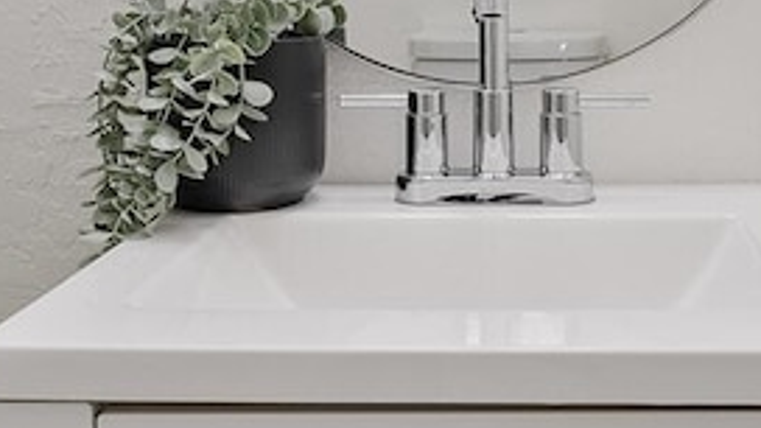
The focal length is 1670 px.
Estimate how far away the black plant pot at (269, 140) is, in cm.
128.6
